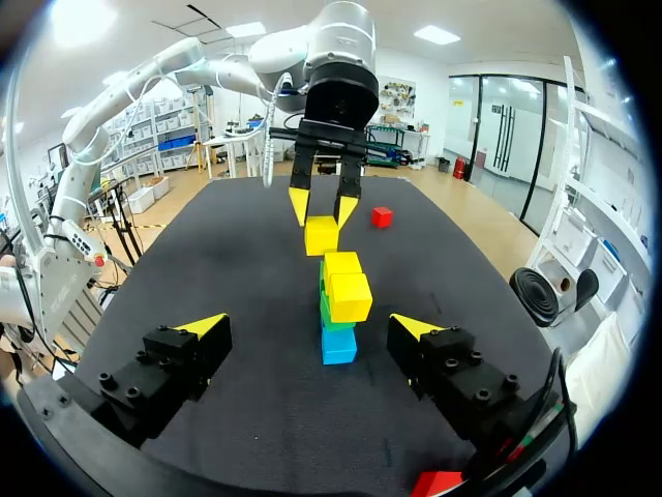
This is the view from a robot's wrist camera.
Operator: Tell which is farther away: point (231, 149) or point (308, 179).
Robot: point (231, 149)
Operator: Please tell me the depth of point (482, 143) as seen from the camera. Answer in cm.
Robot: 306
Operator: distance camera point (220, 369)
Answer in cm.
Robot: 18
Operator: how much further is point (387, 114) than point (321, 210) from the cam
Answer in cm.
Robot: 335
Operator: How far away does point (429, 141) sit from the point where this was shot in cm?
Robot: 413
Operator: Measure the straight-line distance from point (429, 141) to point (482, 143). Answer in cm.
Robot: 132
